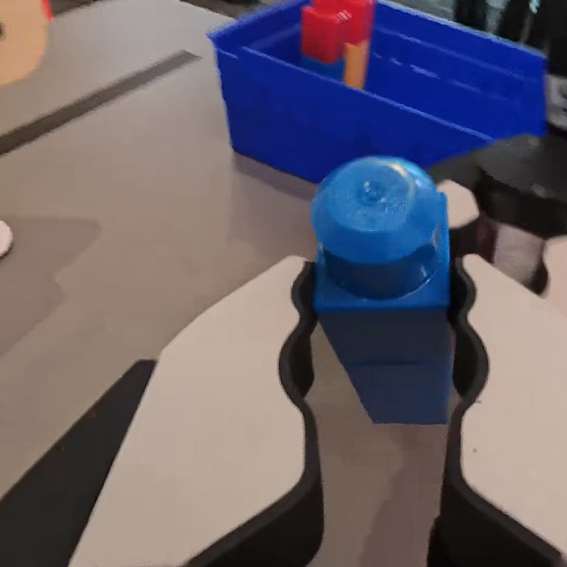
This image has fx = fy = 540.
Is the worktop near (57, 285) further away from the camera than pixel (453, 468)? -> yes
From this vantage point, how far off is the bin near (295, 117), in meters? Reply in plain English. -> From the lens, the bin near (295, 117) is about 0.457 m away.
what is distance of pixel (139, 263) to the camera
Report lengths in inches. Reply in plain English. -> Along the camera's viewing axis, pixel (139, 263) is 16.2 in out.
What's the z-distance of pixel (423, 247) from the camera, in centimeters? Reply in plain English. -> The distance from the camera to pixel (423, 247) is 10.6 cm.
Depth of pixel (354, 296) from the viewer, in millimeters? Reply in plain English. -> From where the picture was taken, pixel (354, 296) is about 118 mm away.
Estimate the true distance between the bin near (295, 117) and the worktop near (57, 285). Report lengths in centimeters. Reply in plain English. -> The direct distance between the bin near (295, 117) and the worktop near (57, 285) works out to 21.8 cm.
